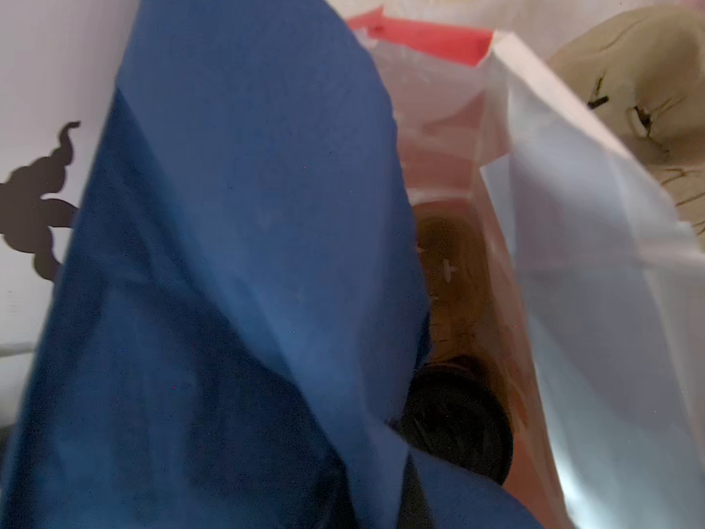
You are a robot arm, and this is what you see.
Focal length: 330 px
Tell me the distance from the camera to the point at (x=698, y=158). A rough figure will do. The depth of the point at (x=698, y=158) is 171mm.
What's the depth of the point at (x=617, y=54) in this frame? A rough figure will do. Judging by eye, the point at (x=617, y=54) is 185mm from the camera.
Looking at this photo, what's the depth of the point at (x=484, y=8)? A rough figure will do. The distance between the lens and the point at (x=484, y=8) is 315mm.
What's the depth of the point at (x=37, y=226) in this frame? A rough figure will do. The point at (x=37, y=226) has a depth from the camera of 456mm.
Length of the straight line joining the point at (x=683, y=114) and the point at (x=643, y=25)? A rough figure will do. Measured in 3D, the distance from the point at (x=683, y=114) to the point at (x=643, y=25) is 56mm.
What's the depth of the point at (x=60, y=158) in this frame? A rough figure will do. The distance from the camera to the point at (x=60, y=158) is 462mm.
Estimate how far from the lens the point at (x=643, y=25) is. A rough figure will do. The camera sees the point at (x=643, y=25) at a depth of 173mm.
The point at (x=683, y=114) is how far from the camera? A rough figure will do. The z-distance from the camera to the point at (x=683, y=114) is 181mm.
